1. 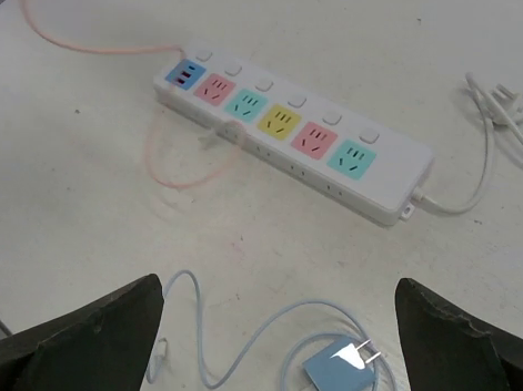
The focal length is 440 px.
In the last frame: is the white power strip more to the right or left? right
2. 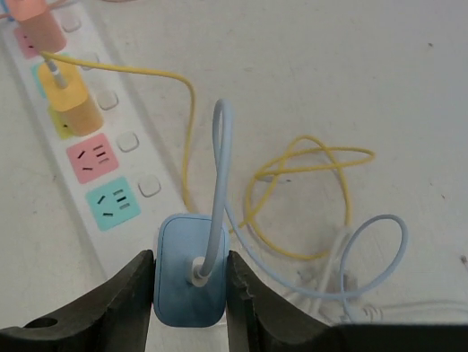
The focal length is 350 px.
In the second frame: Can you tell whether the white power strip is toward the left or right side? left
